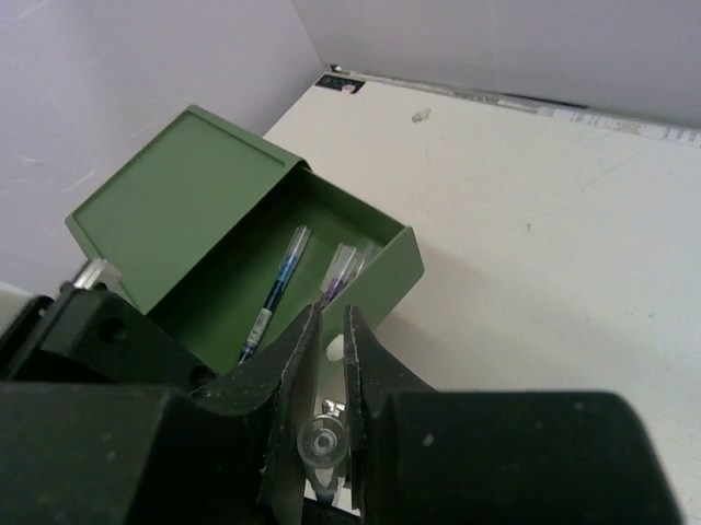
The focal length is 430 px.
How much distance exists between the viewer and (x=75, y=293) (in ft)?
0.395

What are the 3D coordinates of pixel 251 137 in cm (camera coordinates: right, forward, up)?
(-8.5, 36.5, 11.3)

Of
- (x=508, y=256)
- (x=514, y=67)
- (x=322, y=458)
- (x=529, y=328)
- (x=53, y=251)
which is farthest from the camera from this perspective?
(x=53, y=251)

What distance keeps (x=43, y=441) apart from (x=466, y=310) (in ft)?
1.461

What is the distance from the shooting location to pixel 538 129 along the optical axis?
536 millimetres

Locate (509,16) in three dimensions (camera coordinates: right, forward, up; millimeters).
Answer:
(200, 535, 318)

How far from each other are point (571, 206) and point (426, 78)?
1.205 feet

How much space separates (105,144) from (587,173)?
2.177 ft

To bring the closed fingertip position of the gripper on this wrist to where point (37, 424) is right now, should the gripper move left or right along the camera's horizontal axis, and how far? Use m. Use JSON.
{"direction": "left", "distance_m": 0.018}

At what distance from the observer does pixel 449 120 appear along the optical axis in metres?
0.600

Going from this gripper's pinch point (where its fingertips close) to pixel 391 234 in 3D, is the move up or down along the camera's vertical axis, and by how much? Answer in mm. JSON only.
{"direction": "up", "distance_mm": 41}

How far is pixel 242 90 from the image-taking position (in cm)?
76.4

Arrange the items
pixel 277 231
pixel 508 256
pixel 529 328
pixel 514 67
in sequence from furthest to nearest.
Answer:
pixel 514 67 > pixel 508 256 > pixel 529 328 > pixel 277 231

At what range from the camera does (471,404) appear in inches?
1.36

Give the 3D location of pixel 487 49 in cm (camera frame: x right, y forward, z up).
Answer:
(19.2, 59.6, 30.7)

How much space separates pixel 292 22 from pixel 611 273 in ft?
2.246

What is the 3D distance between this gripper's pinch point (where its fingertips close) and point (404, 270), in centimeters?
16.7

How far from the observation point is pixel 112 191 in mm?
405

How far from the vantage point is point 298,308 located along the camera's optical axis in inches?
13.45

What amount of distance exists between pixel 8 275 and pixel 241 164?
1.651 ft

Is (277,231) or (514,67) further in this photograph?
(514,67)

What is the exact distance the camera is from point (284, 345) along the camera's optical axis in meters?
0.107

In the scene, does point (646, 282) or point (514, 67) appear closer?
point (646, 282)

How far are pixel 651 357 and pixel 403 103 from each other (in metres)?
0.472

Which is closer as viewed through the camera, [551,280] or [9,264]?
[551,280]

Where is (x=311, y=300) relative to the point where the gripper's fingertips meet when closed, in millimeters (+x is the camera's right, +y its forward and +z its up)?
(-25, 191, -8)

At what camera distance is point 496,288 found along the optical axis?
0.451m
